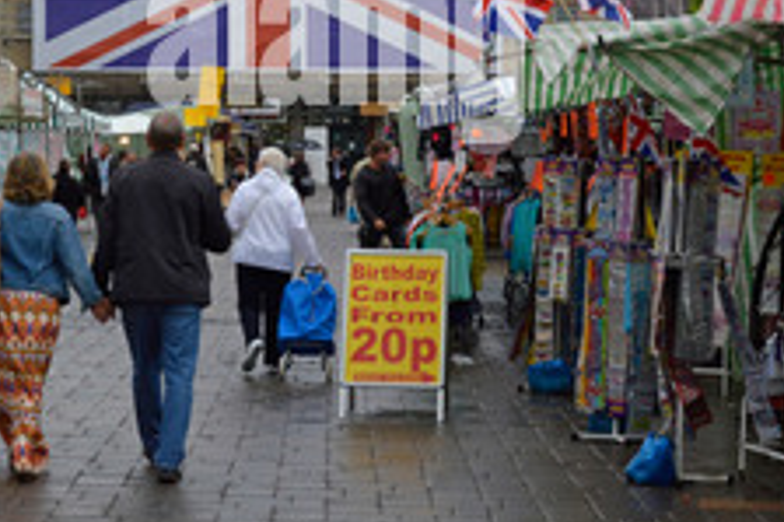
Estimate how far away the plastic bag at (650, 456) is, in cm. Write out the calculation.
Edges: (652, 432), (652, 487)
True size ≈ 26.4 cm
Size in pixels = 487 - 432 = 55 px
Focal length ≈ 1630 px
Depth = focal length * true size / size in pixels = 1630 * 26.4 / 55 = 782.4 cm
